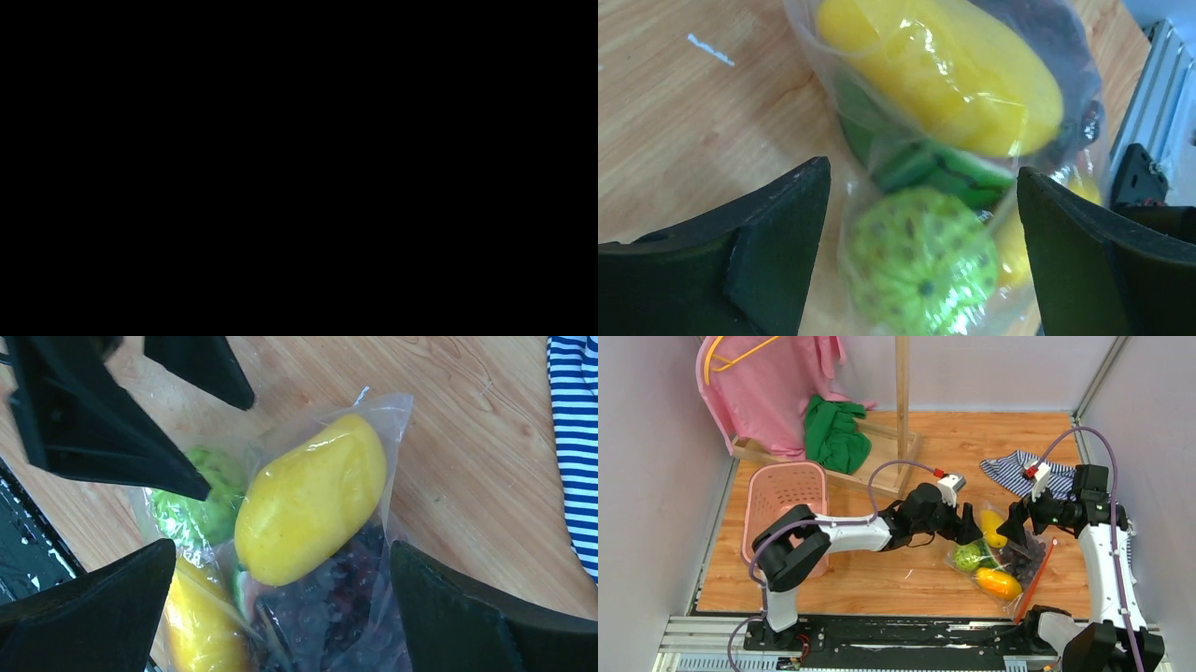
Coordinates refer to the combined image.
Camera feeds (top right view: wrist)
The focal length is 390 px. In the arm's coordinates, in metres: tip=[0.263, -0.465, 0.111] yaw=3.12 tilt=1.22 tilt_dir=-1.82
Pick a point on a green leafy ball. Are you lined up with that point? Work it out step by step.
Green leafy ball: pixel (916, 259)
Where the gripper would land if it went straight down: (834, 192)
Gap right in the picture ≈ 0.016 m
Gap up in the picture ≈ -0.034 m
Picture right, in the arm's axes = (cos(yaw), sin(yaw)) = (cos(3.12), sin(3.12)) = (-1.000, 0.022)
Picture up, in the arm's axes = (-sin(yaw), cos(yaw)) = (-0.022, -1.000)
Move = gap right * picture right + gap up * picture up = 0.016 * (-1.000, 0.022) + (-0.034) * (-0.022, -1.000) = (-0.015, 0.034) m
Target = tip + move = (0.263, -0.465) + (-0.015, 0.034) = (0.248, -0.431) m
Distance to move = sqrt((-0.015)^2 + 0.034^2) = 0.037 m
Lined up (within 0.02 m)? 0.037 >= 0.02, so no
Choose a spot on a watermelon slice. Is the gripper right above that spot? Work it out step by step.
Watermelon slice: pixel (938, 169)
Where the gripper would land if it went straight down: (834, 192)
Gap right in the picture ≈ 0.028 m
Gap up in the picture ≈ 0.008 m
Picture right, in the arm's axes = (cos(yaw), sin(yaw)) = (cos(3.12), sin(3.12)) = (-1.000, 0.022)
Picture up, in the arm's axes = (-sin(yaw), cos(yaw)) = (-0.022, -1.000)
Move = gap right * picture right + gap up * picture up = 0.028 * (-1.000, 0.022) + 0.008 * (-0.022, -1.000) = (-0.028, -0.007) m
Target = tip + move = (0.263, -0.465) + (-0.028, -0.007) = (0.235, -0.472) m
Distance to move = sqrt((-0.028)^2 + (-0.007)^2) = 0.029 m
Lined up (within 0.02 m)? 0.029 >= 0.02, so no
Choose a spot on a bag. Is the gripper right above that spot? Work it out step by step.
Bag: pixel (928, 79)
Where the gripper would land if it went straight down: (834, 192)
Gap right in the picture ≈ 0.000 m
Gap up in the picture ≈ 0.037 m
Picture right, in the arm's axes = (cos(yaw), sin(yaw)) = (cos(3.12), sin(3.12)) = (-1.000, 0.022)
Picture up, in the arm's axes = (-sin(yaw), cos(yaw)) = (-0.022, -1.000)
Move = gap right * picture right + gap up * picture up = 0.000 * (-1.000, 0.022) + 0.037 * (-0.022, -1.000) = (-0.001, -0.037) m
Target = tip + move = (0.263, -0.465) + (-0.001, -0.037) = (0.262, -0.502) m
Distance to move = sqrt((-0.001)^2 + (-0.037)^2) = 0.037 m
Lined up (within 0.02 m)? 0.037 >= 0.02, so no
